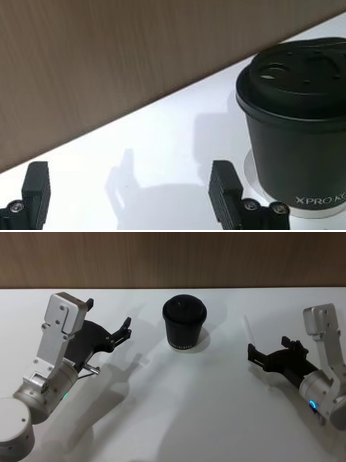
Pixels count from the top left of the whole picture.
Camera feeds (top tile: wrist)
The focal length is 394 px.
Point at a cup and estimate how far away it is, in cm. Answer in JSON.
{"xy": [314, 121], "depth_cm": 21.1}
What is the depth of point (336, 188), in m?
0.254
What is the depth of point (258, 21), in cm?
47.6
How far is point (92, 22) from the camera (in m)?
0.373
